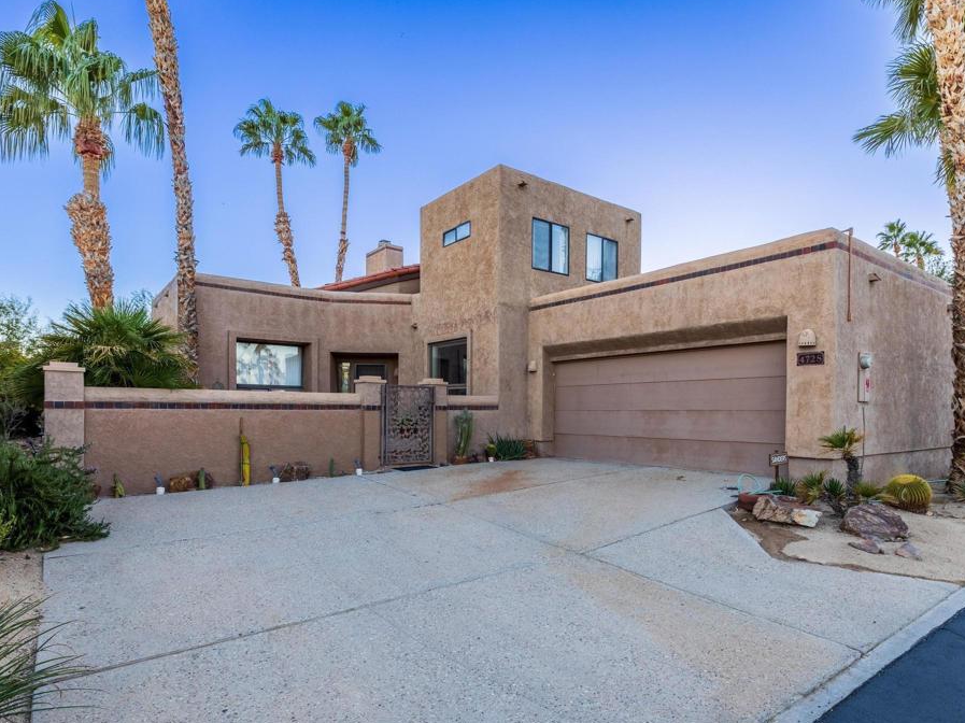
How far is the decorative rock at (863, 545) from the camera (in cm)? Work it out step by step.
Edges: (848, 542), (884, 552)
Actual span: about 40.3 cm
Span in pixels = sqrt((884 - 848)^2 + (552 - 542)^2) = 37 px
Focal length: about 550 px
Depth = focal length * actual span / span in pixels = 550 * 40.3 / 37 = 599.1 cm
